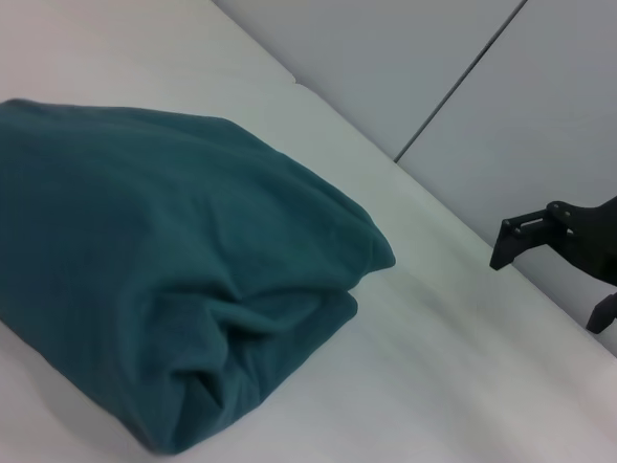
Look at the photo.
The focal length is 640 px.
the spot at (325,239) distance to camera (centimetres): 41
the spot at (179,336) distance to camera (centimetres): 28
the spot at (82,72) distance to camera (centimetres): 51
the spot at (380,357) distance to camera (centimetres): 45
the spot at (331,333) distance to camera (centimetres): 42
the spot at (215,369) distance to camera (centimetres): 28
